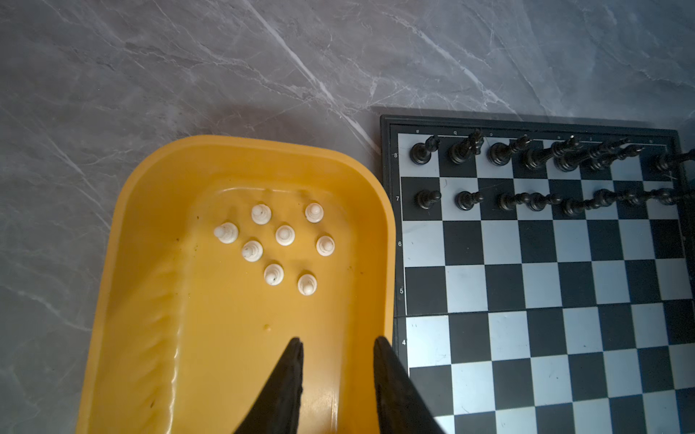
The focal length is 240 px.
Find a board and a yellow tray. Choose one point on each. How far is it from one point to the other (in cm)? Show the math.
Board: at (544, 324), depth: about 20.9 cm
Yellow tray: at (194, 326), depth: about 19.0 cm
Difference across the image: about 28.9 cm
Depth difference = 20.9 - 19.0 = 1.9 cm
Straight-line distance = sqrt(difference across the image^2 + depth difference^2) = sqrt(28.9^2 + 1.9^2) = 29.0 cm
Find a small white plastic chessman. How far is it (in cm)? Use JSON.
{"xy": [252, 250], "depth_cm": 19.4}
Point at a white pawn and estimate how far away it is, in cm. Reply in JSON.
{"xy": [225, 231], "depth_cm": 19.6}
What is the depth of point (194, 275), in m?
0.194
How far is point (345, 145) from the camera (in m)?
0.226
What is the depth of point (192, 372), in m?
0.186
